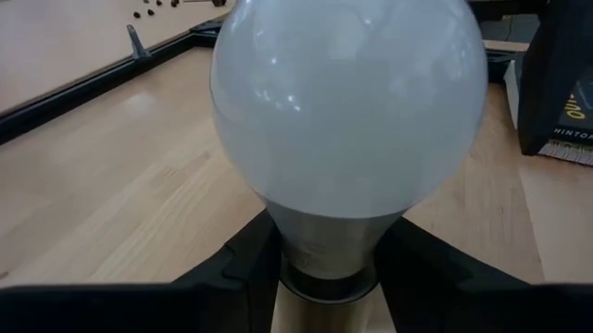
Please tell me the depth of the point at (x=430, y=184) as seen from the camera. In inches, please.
About 2.4 in.
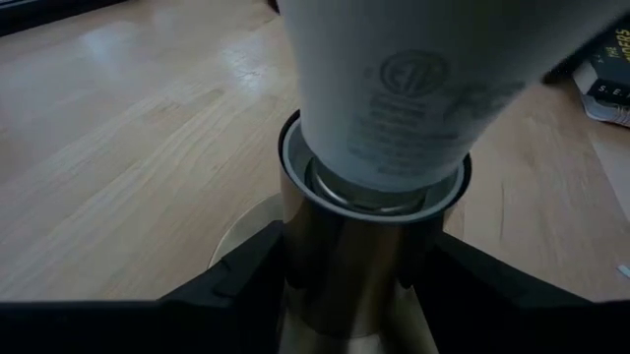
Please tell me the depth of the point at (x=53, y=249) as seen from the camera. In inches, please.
About 5.3 in.
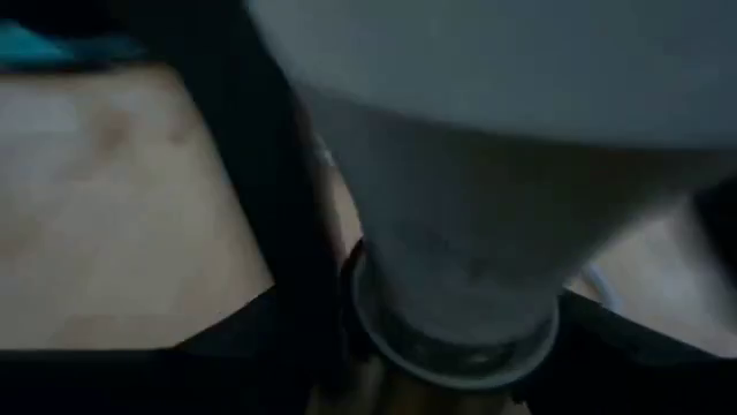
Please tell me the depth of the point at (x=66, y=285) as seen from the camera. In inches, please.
About 6.5 in.
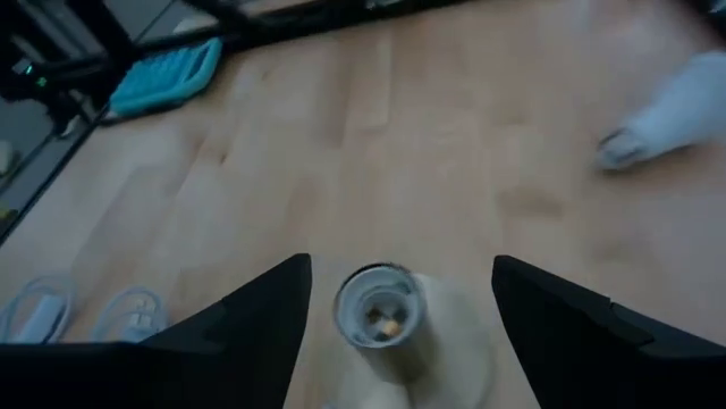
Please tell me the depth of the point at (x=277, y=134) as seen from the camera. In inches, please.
About 15.6 in.
